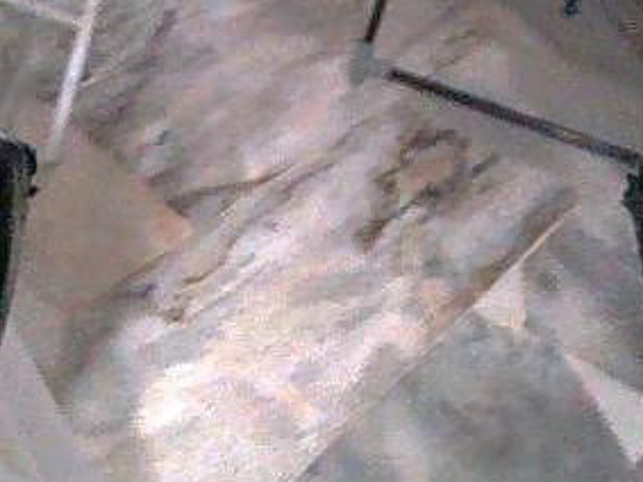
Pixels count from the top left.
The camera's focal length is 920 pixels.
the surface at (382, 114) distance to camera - 129.1 centimetres.
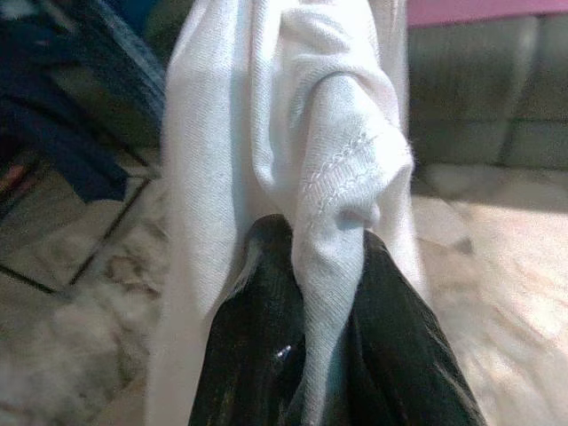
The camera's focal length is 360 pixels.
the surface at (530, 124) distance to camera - 80.5 centimetres.
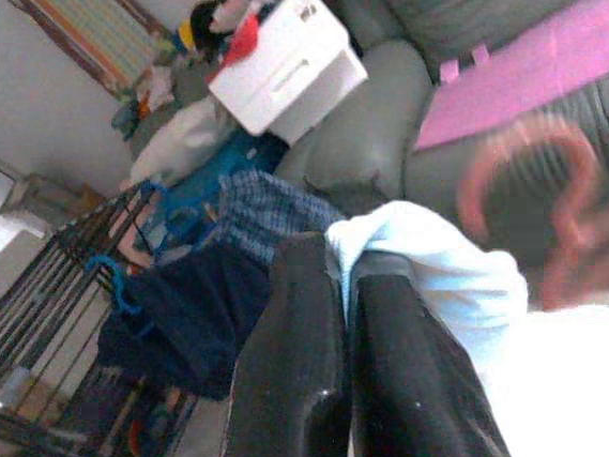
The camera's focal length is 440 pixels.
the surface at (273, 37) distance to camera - 113.0 centimetres.
